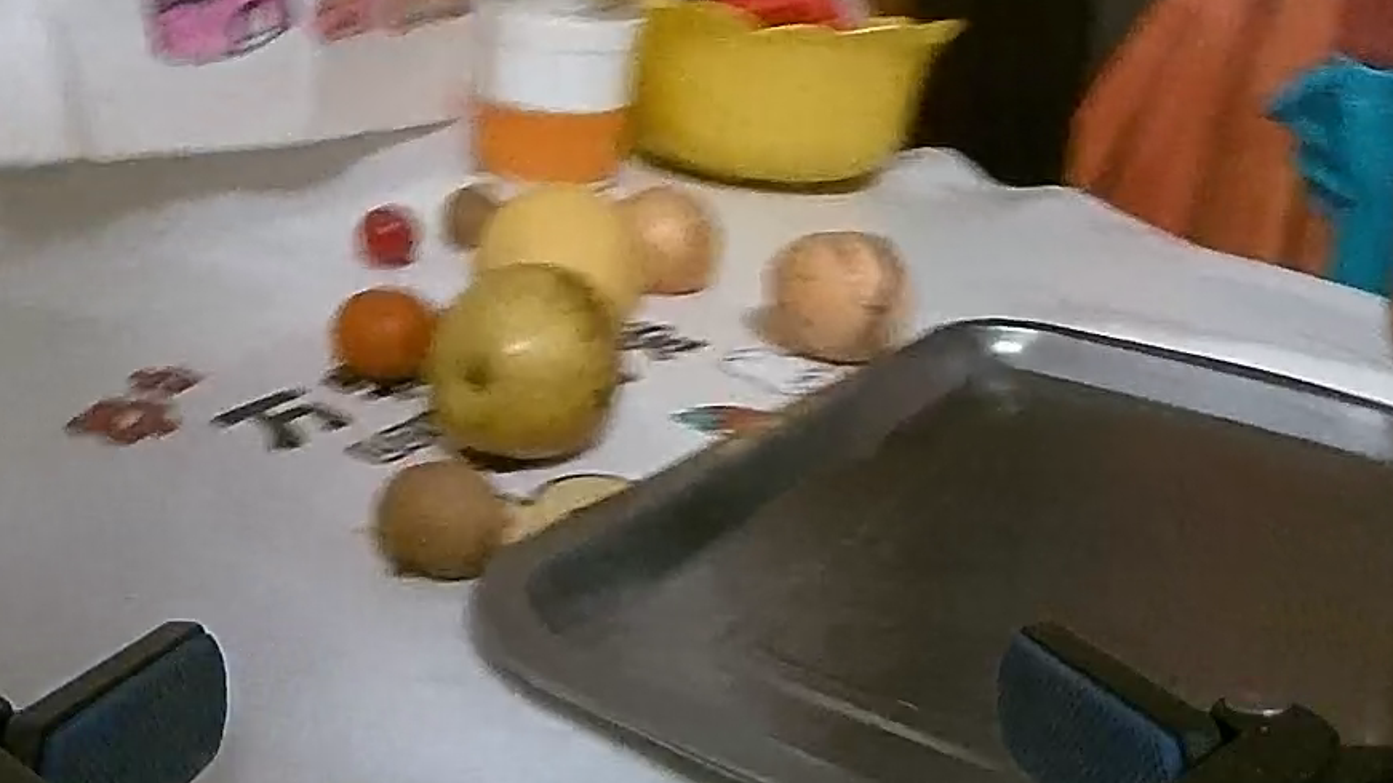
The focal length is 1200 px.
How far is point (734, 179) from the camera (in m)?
0.686
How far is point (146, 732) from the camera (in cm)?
10.7
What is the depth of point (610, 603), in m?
0.260
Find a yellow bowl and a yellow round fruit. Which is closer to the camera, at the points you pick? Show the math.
Yellow bowl: pixel (736, 98), depth ≈ 63.6 cm
Yellow round fruit: pixel (558, 229), depth ≈ 37.7 cm
Comparison: 37.7 < 63.6
Closer: yellow round fruit
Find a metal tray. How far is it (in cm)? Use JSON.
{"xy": [798, 611], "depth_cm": 26.6}
